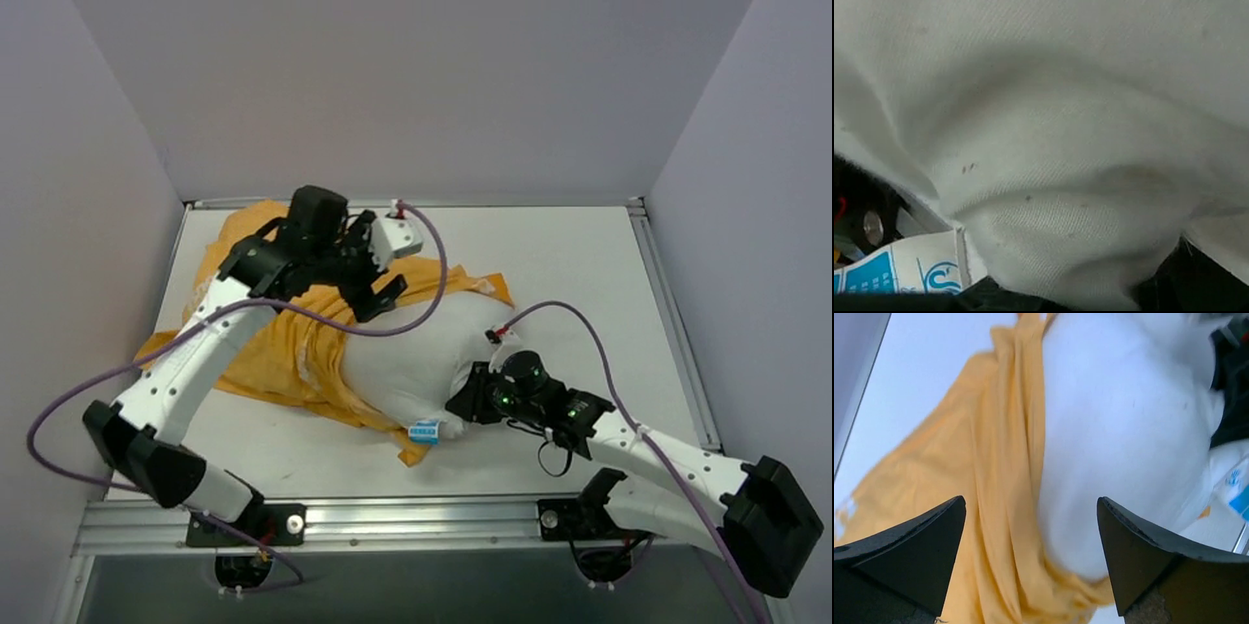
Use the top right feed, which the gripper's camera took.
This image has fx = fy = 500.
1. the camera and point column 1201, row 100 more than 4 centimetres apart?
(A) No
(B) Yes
B
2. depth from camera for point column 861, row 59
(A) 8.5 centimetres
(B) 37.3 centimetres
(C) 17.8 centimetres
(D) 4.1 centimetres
A
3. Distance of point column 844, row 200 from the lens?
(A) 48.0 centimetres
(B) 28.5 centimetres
A
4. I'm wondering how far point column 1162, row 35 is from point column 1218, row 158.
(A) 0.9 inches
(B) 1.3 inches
A
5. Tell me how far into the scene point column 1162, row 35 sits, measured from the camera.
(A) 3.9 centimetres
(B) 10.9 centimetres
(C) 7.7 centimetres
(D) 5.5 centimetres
C
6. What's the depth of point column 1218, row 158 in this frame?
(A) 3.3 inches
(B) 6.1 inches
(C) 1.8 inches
A
